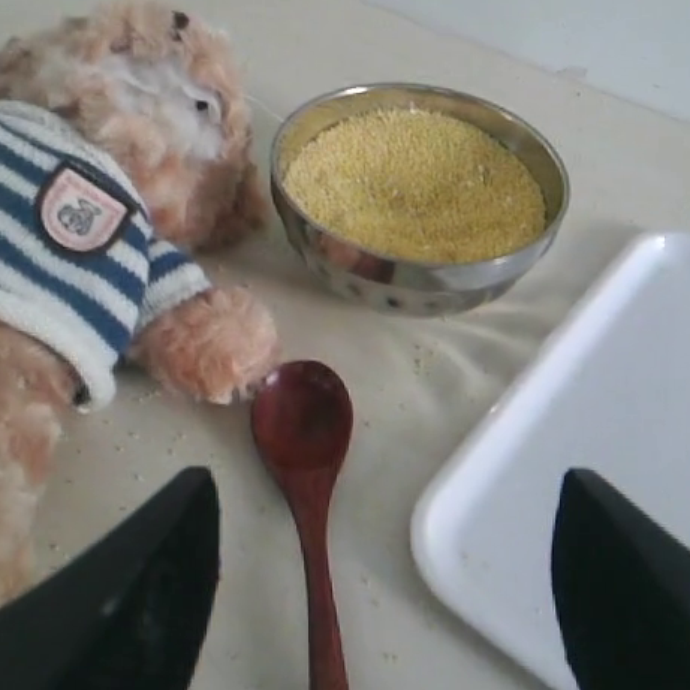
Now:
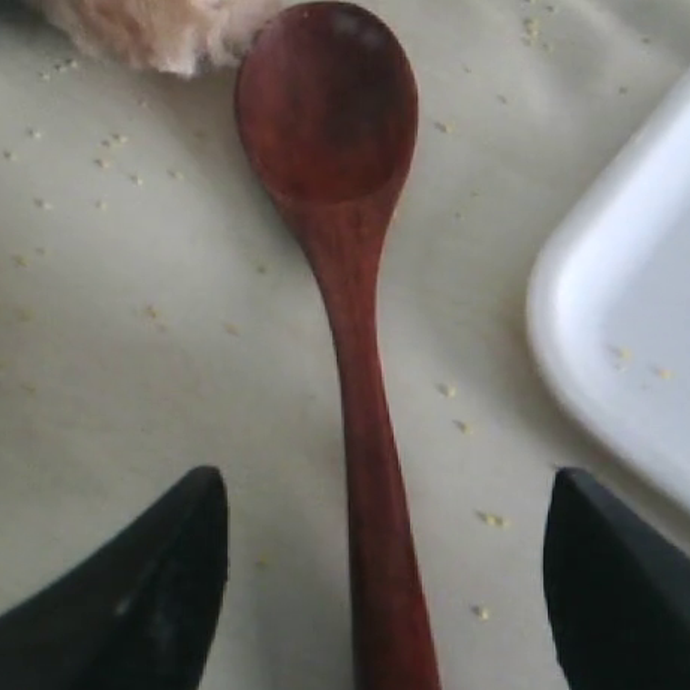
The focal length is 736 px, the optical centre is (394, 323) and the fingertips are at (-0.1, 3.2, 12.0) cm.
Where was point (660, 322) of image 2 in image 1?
[489, 537]
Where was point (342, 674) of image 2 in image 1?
out of view
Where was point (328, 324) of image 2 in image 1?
[299, 542]
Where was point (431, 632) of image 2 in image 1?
out of view
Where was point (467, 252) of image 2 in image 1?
[380, 498]
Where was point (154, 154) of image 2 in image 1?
[202, 447]
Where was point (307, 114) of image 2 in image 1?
[290, 423]
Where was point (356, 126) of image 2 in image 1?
[318, 429]
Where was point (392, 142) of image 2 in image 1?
[338, 437]
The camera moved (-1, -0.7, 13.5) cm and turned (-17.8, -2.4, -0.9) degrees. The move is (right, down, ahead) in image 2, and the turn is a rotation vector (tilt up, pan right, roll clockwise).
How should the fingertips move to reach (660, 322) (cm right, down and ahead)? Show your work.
Match in image 1: (489, 537)
Lens distortion: small
Corrected for the turn = (489, 537) rotated by (17.8, 2.4, 0.9) degrees = (515, 305)
Disparity in x = 515 − 660 = -145 px
Pixels from centre = 515 − 394 = 121 px
Depth = (focal length × move right − pixels from centre × move ahead) / disparity = (736 × (-1) − 121 × 13.5) / (-145) = (-736 − 1633.5) / (-145) = -2369.5 / (-145) = 16.3 cm
Right of the camera = (x − centre x) × depth / focal length = (660 − 394) × 16.3 / 736 = 5.9 cm
Down from the camera = (y − centre y) × depth / focal length = (322 − 323) × 16.3 / 736 = 0.0 cm
From the fingertips = (right, down, depth) − fingertips = (5.9, 0.0, 16.3) − (-0.1, 3.2, 12.0) = (6.0, -3.2, 4.3) cm
Between the fingers? no
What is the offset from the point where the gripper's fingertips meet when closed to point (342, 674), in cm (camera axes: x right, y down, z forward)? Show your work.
Match in image 1: out of view, so can't triangulate
Depth ≈ 13.2 cm
Right of the camera = (x − centre x) × depth / focal length = (342 − 394) × 13.2 / 736 = -0.9 cm
Down from the camera = (y − centre y) × depth / focal length = (674 − 323) × 13.2 / 736 = 6.3 cm
From the fingertips = (right, down, depth) − fingertips = (-0.9, 6.3, 13.2) − (-0.1, 3.2, 12.0) = (-0.8, 3.1, 1.2) cm
Between the fingers? no
